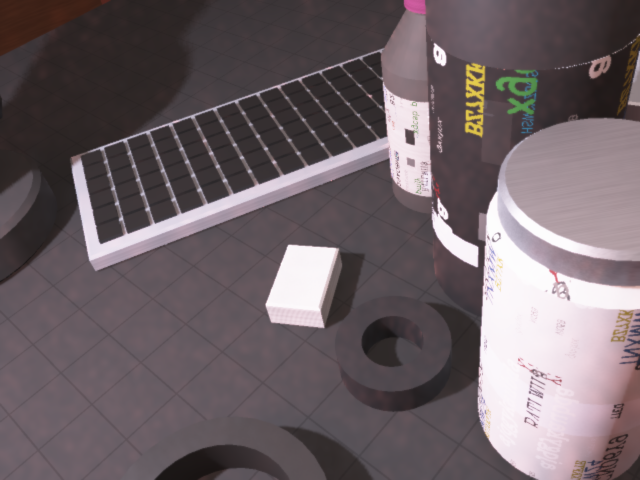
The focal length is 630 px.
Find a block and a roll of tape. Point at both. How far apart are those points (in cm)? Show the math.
Block: pixel (305, 286), depth ~ 36.0 cm
Roll of tape: pixel (400, 380), depth ~ 30.6 cm
Offset across the image ~ 6.3 cm
Depth offset = 36.0 - 30.6 = 5.4 cm
Total distance = sqrt(offset across the image**2 + depth offset**2) = sqrt(6.3**2 + 5.4**2) = 8.3 cm
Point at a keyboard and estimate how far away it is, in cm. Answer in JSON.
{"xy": [230, 160], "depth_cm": 46.4}
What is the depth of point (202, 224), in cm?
43.0
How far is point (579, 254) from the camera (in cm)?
18.1
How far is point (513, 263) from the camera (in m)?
0.203
